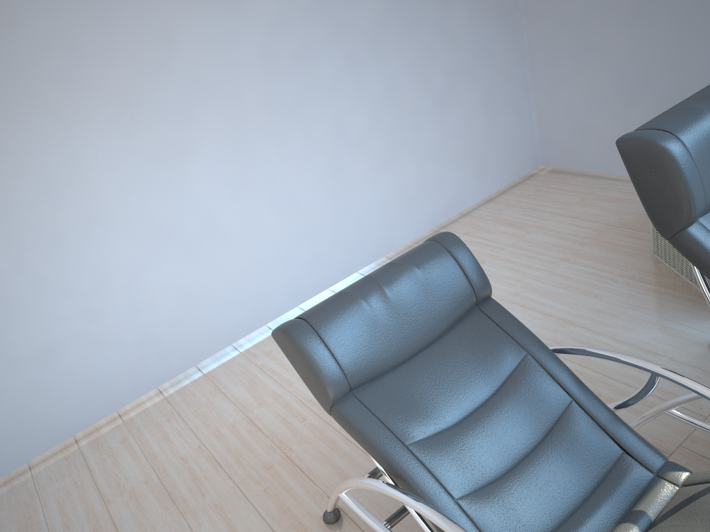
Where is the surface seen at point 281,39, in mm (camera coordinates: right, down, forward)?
(-414, -1281, 3481)

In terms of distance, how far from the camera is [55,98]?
2.90 m

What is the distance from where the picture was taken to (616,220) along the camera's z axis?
12.9ft

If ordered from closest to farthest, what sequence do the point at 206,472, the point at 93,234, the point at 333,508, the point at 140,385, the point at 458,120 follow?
the point at 333,508
the point at 206,472
the point at 93,234
the point at 140,385
the point at 458,120

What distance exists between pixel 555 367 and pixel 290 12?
2.52 meters

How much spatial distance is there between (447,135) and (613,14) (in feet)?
4.20

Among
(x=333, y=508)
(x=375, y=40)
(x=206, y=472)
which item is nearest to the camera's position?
(x=333, y=508)

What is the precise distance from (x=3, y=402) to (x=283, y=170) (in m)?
1.93

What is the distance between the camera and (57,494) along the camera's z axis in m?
2.99

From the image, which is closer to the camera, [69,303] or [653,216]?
[653,216]

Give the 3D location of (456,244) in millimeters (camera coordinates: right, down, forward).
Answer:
(355, -76, 2152)

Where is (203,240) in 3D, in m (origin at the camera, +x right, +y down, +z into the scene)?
(-0.86, -0.14, 3.49)

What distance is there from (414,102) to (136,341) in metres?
2.32

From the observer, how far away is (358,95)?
12.6ft

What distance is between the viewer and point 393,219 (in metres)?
4.25

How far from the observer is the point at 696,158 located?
1.72m

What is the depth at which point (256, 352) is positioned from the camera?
3.67 metres

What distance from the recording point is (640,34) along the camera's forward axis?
3852mm

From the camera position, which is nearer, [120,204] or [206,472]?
[206,472]

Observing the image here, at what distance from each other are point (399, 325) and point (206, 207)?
1.83 metres

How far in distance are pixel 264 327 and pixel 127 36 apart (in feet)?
5.96

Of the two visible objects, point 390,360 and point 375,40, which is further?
point 375,40

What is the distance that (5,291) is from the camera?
9.75ft
